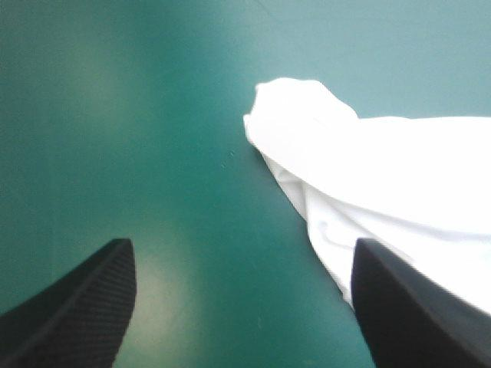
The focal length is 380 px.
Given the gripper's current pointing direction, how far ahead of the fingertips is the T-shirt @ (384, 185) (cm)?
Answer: about 18.2 cm
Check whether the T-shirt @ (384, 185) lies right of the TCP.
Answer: yes
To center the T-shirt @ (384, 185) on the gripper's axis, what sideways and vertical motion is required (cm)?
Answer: 11.6 cm right and 5.3 cm down
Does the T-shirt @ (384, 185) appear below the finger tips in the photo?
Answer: no
